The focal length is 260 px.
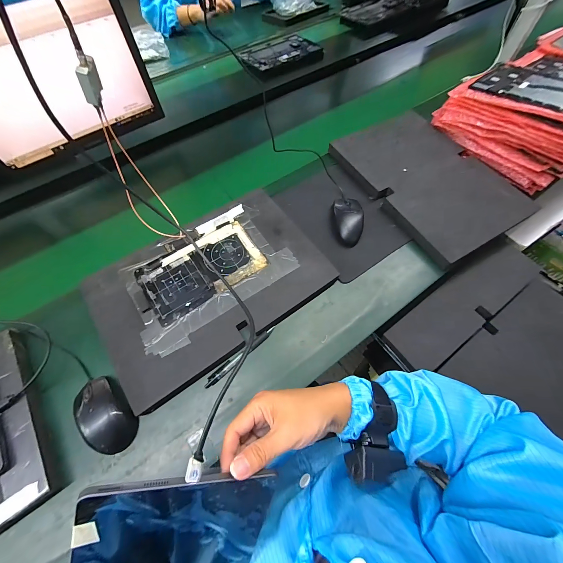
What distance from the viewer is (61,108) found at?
0.53m

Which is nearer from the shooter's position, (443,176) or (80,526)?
(80,526)

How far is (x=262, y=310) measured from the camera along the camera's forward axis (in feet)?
1.47

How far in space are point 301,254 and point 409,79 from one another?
117.3 cm

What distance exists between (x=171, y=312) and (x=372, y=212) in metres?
0.45

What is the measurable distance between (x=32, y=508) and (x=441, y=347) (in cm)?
67.1

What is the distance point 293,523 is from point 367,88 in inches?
61.20

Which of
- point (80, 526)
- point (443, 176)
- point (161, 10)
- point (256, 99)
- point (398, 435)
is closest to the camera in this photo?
point (80, 526)

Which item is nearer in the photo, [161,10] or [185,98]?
[185,98]

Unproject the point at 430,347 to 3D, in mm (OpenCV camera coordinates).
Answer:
(294, 130, 516)

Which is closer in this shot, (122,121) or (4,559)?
(4,559)

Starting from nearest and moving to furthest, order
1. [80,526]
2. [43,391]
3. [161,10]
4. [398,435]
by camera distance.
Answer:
[80,526] < [398,435] < [43,391] < [161,10]

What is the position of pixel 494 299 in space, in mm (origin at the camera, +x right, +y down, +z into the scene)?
(436, 36, 535)

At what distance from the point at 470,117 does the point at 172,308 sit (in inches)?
28.86

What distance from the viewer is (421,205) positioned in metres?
0.54

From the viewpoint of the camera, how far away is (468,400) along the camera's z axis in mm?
327

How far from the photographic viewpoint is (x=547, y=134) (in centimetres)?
50.2

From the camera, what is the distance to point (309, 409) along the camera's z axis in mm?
281

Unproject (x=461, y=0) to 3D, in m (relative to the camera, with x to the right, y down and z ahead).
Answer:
(0.655, -1.023, 0.953)

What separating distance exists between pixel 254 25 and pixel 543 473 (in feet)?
5.42

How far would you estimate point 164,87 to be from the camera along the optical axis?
765 mm

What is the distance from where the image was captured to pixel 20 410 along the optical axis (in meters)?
0.37

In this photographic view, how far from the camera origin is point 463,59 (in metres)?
1.01
